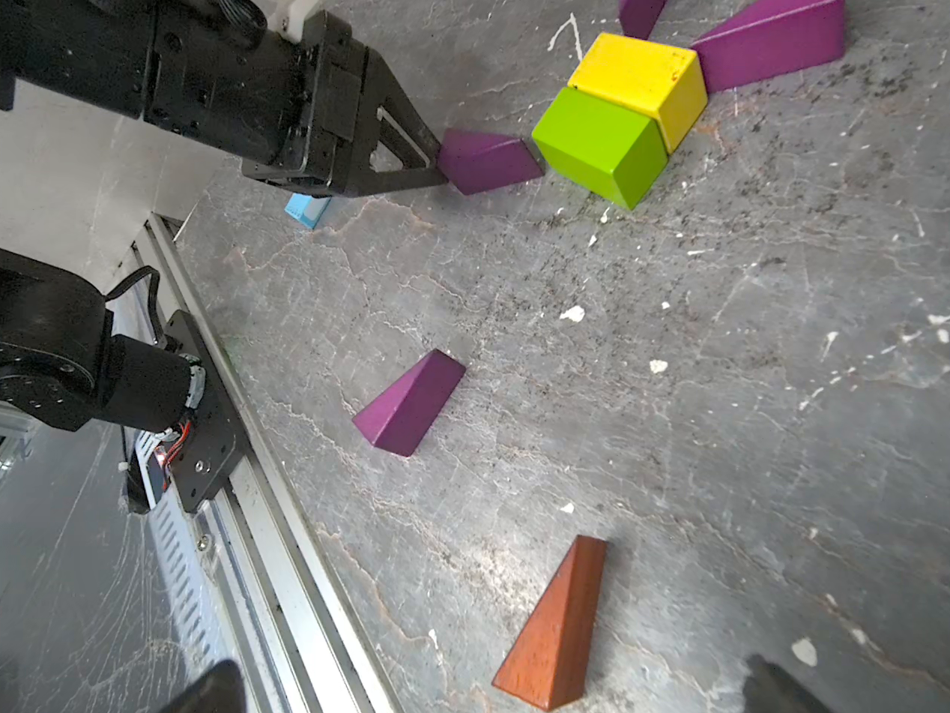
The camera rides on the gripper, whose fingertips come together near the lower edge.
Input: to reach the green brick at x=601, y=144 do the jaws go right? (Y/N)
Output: Y
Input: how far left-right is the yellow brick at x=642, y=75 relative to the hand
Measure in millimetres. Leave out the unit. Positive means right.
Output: +63
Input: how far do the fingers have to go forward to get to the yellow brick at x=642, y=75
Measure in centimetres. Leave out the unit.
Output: 21.2
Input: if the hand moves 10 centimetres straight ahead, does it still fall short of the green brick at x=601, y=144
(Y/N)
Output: Y
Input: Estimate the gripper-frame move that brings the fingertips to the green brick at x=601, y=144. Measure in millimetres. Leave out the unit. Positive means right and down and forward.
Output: [+44, -81, +200]
